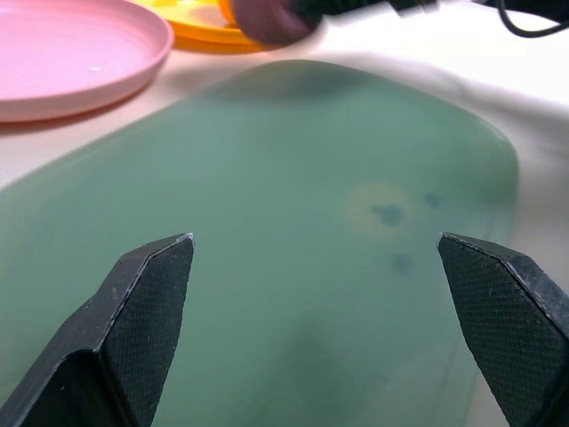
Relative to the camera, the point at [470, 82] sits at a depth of 0.339 m.
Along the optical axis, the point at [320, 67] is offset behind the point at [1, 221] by 0.157 m.
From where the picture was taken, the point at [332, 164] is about 0.211 m away.
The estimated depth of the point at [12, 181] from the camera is 0.174 m.
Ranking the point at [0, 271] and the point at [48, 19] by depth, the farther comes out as the point at [48, 19].
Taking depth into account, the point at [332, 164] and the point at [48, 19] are 0.298 m apart.
